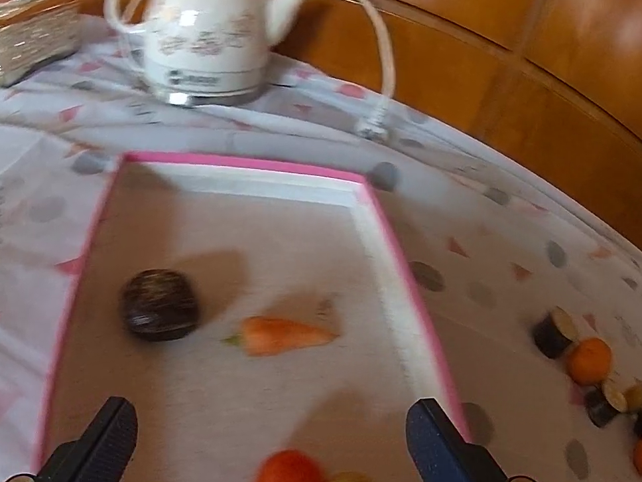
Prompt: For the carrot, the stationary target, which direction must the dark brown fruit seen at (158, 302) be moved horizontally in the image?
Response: right

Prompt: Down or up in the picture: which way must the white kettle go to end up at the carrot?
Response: down

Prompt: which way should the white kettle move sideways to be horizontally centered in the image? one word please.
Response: right

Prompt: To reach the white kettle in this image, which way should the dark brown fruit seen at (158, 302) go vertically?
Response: up

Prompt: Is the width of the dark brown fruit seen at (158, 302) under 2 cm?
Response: no

